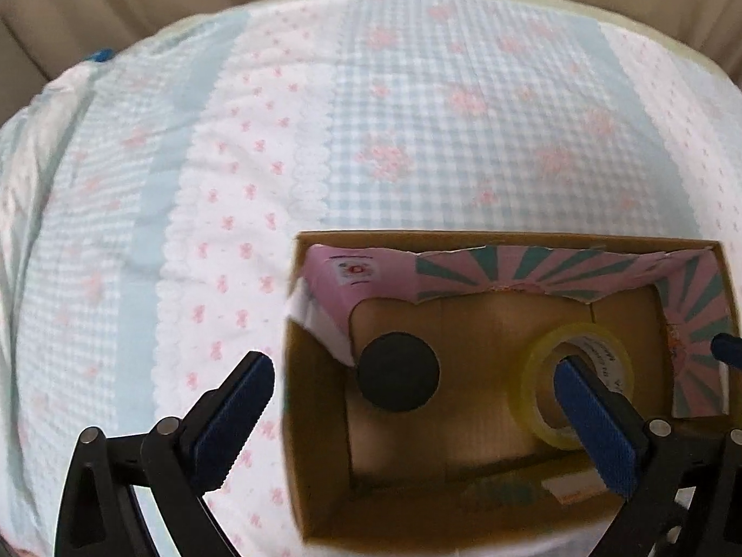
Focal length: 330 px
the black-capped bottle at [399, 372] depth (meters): 0.197
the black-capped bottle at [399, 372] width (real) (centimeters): 5.2
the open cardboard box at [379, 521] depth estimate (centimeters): 15.4
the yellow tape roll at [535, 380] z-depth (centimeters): 21.5
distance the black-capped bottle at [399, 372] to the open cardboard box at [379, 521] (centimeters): 9.6
